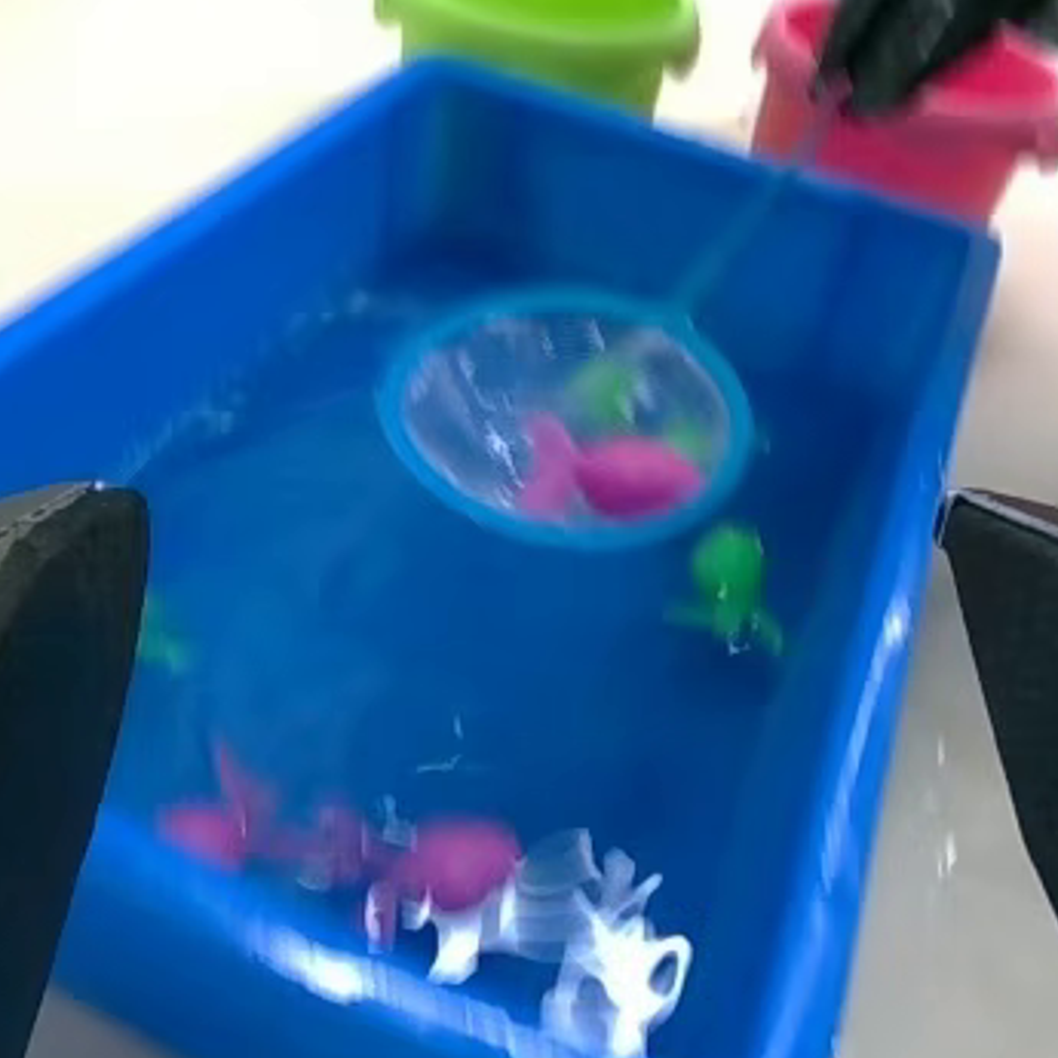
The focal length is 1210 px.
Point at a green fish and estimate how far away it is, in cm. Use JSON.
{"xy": [731, 559], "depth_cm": 28.7}
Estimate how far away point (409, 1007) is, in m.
0.153
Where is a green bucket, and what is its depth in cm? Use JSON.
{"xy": [498, 16], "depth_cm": 42.2}
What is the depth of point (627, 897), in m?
0.224
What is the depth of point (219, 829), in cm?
22.6
